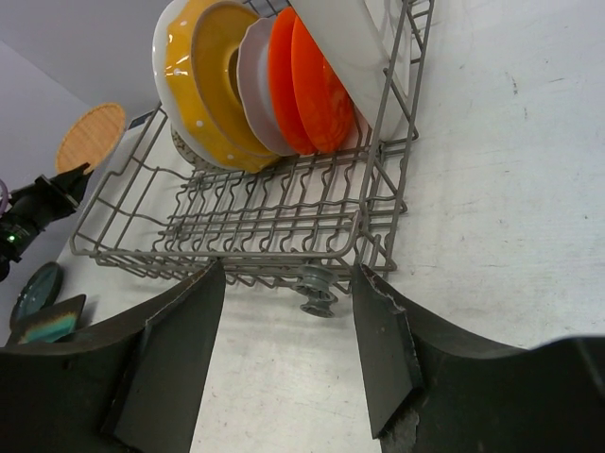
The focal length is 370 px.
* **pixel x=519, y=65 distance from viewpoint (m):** 0.349
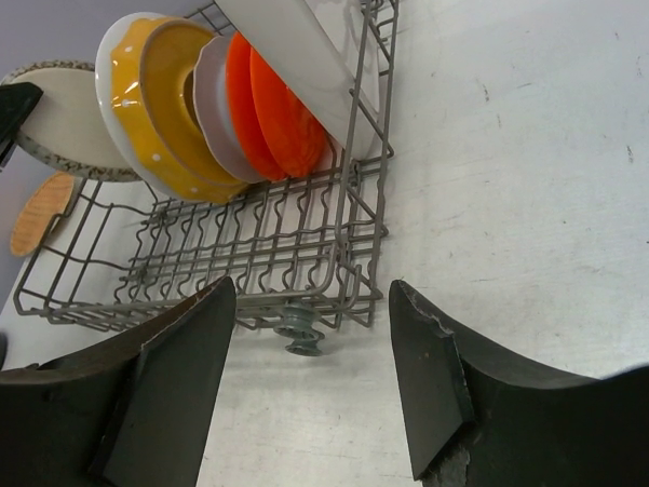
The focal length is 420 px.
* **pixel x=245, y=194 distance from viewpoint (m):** 0.493
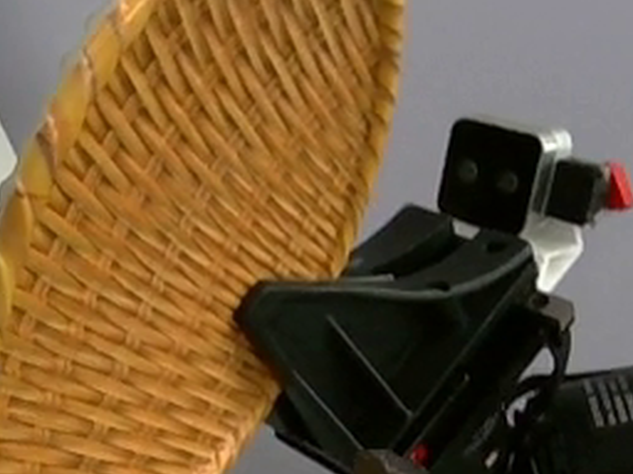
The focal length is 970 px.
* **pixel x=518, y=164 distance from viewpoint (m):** 0.386
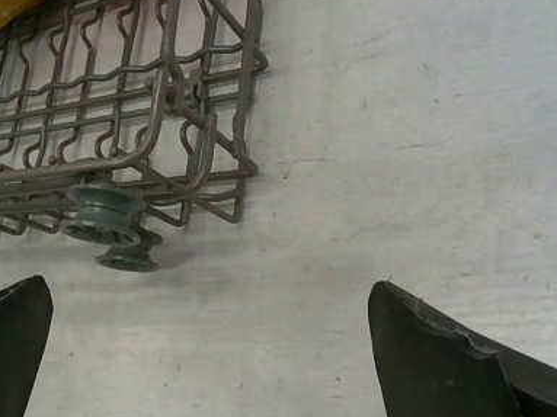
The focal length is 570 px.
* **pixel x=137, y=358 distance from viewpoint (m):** 0.280
